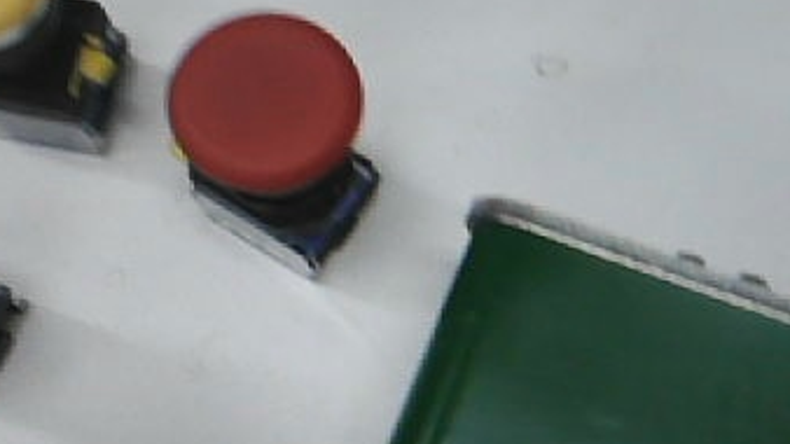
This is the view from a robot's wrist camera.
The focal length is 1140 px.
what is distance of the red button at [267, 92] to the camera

9.0 in

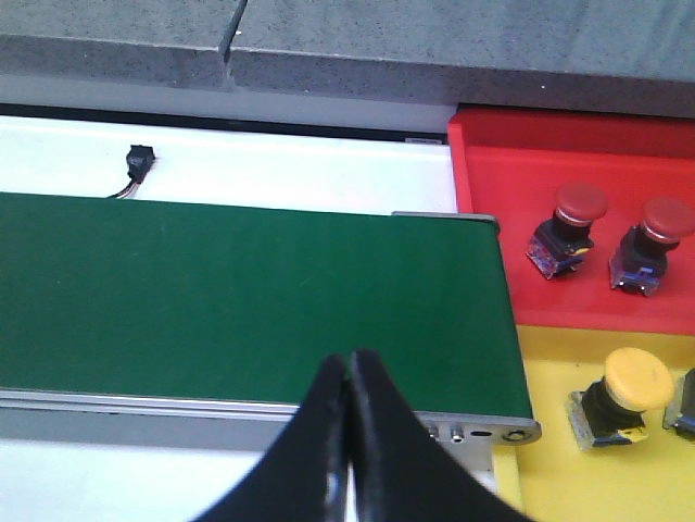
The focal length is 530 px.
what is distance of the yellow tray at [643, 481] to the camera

13.4 in

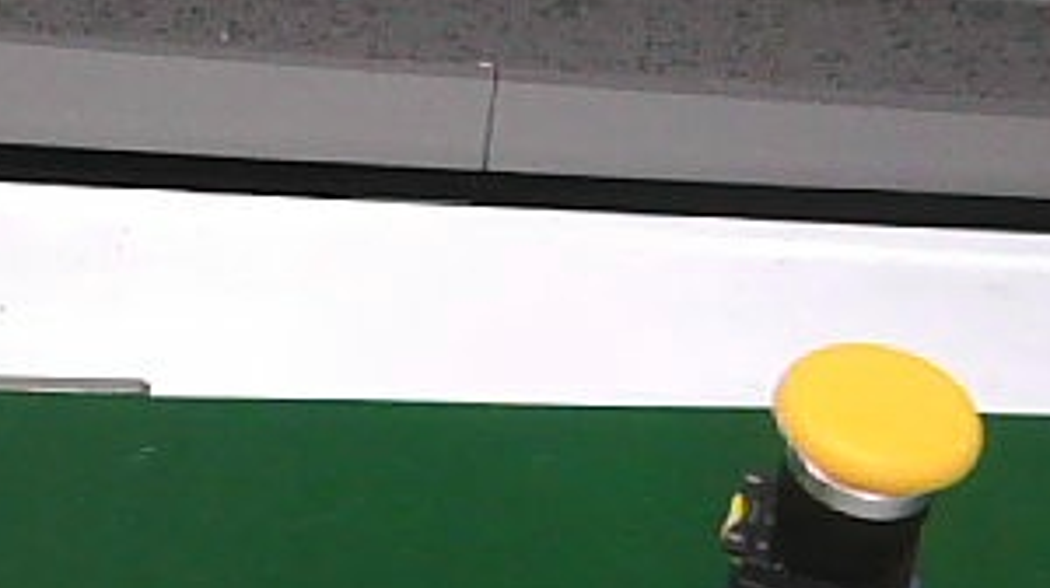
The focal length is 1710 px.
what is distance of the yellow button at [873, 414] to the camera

12.8 in

